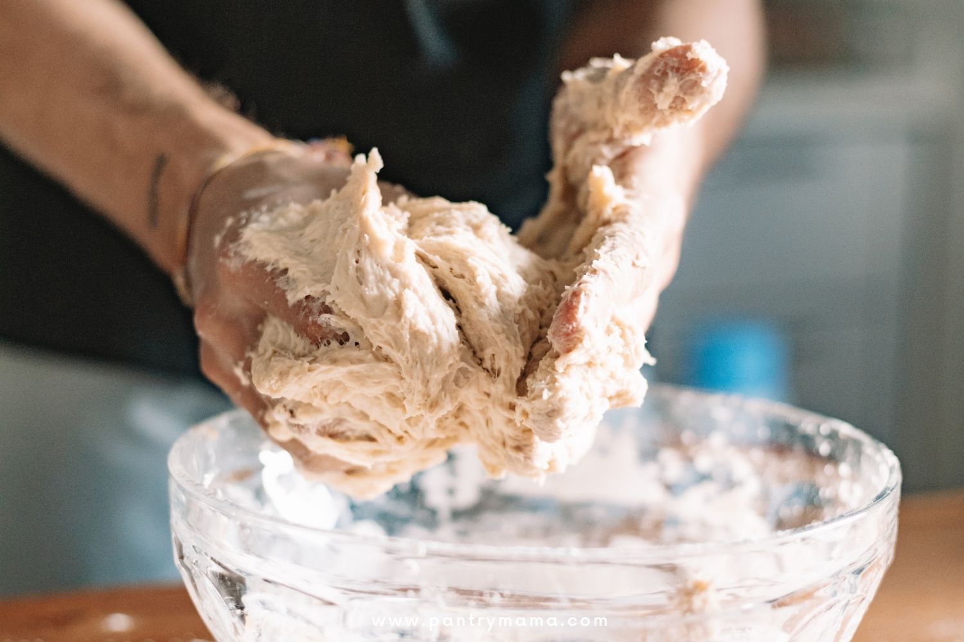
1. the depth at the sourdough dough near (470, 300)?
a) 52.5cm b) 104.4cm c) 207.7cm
a
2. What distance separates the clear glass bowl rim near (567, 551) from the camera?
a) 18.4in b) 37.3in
a
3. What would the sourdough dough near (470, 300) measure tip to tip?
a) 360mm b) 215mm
b
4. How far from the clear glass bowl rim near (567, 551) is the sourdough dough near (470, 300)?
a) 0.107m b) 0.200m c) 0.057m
a
